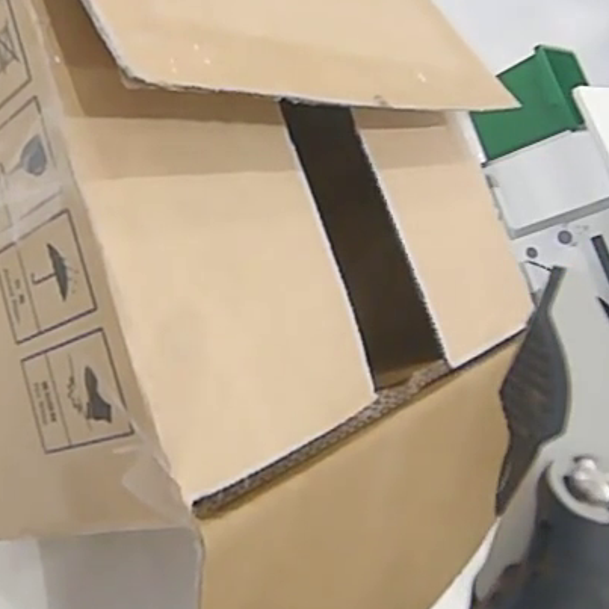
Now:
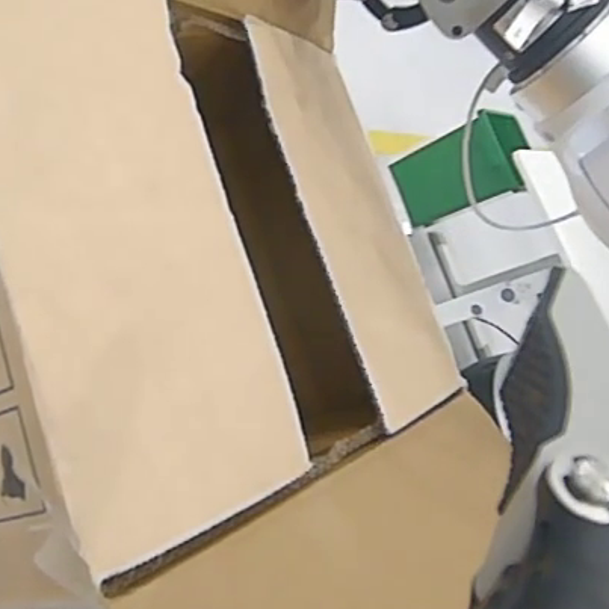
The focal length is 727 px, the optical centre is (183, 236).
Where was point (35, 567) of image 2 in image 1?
[123, 489]
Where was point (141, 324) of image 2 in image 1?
[221, 246]
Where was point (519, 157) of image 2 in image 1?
[579, 95]
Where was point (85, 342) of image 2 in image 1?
[166, 263]
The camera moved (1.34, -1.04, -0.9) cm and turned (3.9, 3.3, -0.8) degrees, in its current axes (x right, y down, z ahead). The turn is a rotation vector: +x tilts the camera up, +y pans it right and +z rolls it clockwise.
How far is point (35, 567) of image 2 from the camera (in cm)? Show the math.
Match in image 1: (123, 489)
Lens distortion: too large to triangulate
Depth ~ 21.9 cm
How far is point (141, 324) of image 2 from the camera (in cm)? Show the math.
Match in image 1: (221, 246)
Lens distortion: small
With the camera's turn undone = (221, 246) rotated by (-3.9, -3.3, 0.8) degrees = (179, 296)
Disparity in x = 179 - 141 = 38 px
Pixels from centre = 179 - 183 = -4 px
Depth = (focal length * move right - pixels from centre * move ahead) / disparity = (727 * 1.34 - (-4) * (-0.9)) / 38 = (974.18 - 3.6) / 38 = 970.58 / 38 = 25.5 cm
